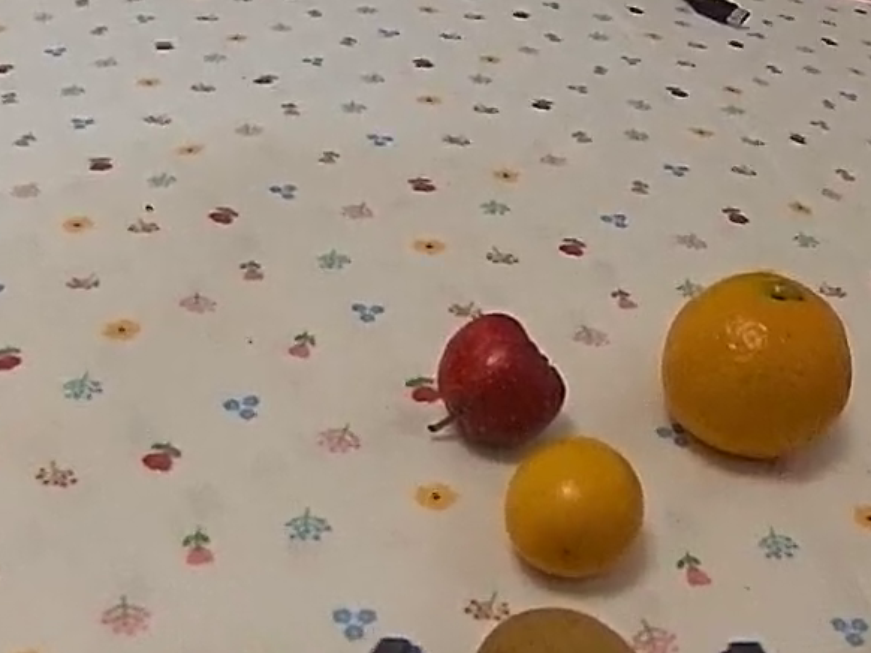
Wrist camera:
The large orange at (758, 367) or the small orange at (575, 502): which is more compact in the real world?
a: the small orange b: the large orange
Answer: a: the small orange
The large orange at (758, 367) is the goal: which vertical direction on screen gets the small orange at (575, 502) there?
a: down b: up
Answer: b: up
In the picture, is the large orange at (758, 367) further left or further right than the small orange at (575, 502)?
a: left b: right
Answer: b: right
